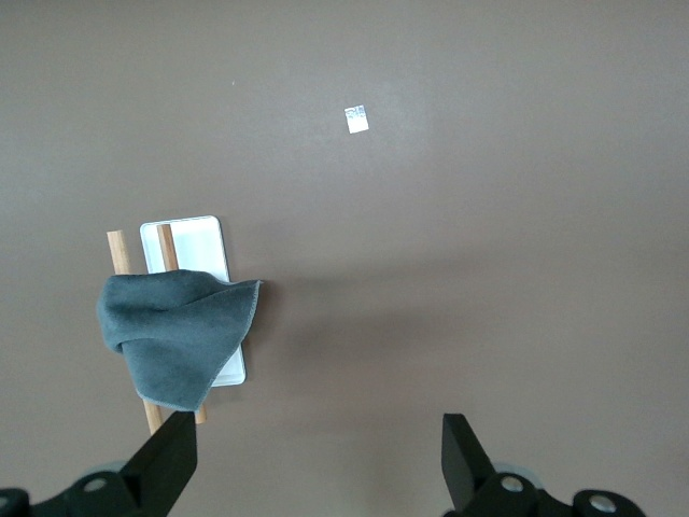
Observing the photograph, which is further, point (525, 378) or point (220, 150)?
point (525, 378)

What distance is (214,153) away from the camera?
536 mm

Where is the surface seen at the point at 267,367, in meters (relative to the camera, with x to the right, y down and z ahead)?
(-0.114, 0.148, 0.591)

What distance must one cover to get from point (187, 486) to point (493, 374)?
488 mm

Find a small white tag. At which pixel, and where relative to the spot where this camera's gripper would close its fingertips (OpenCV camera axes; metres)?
(356, 119), offset (0.022, -0.244, 0.361)

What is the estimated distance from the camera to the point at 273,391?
59.8 centimetres

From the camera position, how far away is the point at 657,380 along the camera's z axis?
58.7cm

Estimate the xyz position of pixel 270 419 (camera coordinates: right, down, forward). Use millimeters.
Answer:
(-112, 228, 607)

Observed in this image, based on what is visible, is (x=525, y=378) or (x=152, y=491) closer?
(x=152, y=491)

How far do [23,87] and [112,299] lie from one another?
1.051ft

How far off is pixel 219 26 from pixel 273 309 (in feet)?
1.196

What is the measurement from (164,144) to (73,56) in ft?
0.492

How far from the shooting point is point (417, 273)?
0.562m

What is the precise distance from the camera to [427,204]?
544 mm

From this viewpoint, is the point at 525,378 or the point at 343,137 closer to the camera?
the point at 343,137

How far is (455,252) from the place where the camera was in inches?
21.88

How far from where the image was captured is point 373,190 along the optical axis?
54.2cm

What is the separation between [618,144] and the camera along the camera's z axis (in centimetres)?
52.6
